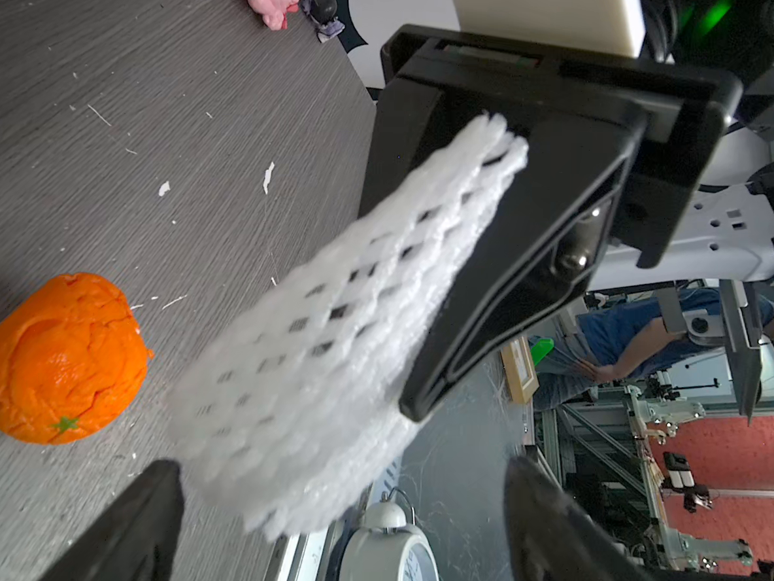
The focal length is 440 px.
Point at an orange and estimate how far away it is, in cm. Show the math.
Position in the image: (61, 360)
Opposite edges: (16, 309), (111, 421)
Size in the image = √((111 - 16)² + (421 - 309)²) = 147 px
Physical size ≈ 5.7 cm
Depth = focal length × physical size / size in the image = 440 × 5.7 / 147 = 17.1 cm
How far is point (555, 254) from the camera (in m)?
0.125
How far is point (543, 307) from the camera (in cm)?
12.7
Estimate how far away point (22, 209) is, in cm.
22.6
